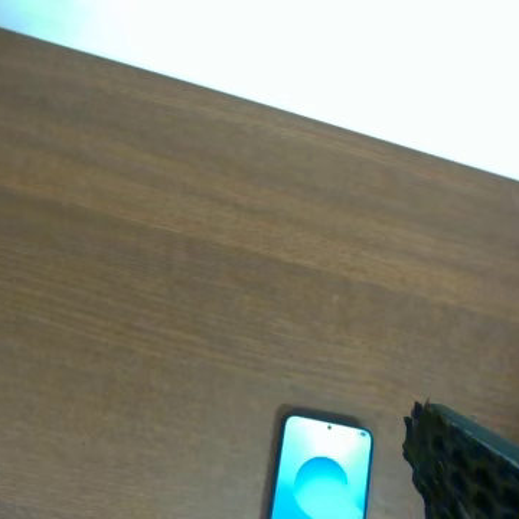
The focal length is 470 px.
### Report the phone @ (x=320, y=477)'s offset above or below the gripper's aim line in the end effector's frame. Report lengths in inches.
down by 9.5 inches

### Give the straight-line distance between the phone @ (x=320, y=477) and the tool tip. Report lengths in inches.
approx. 12.5 inches

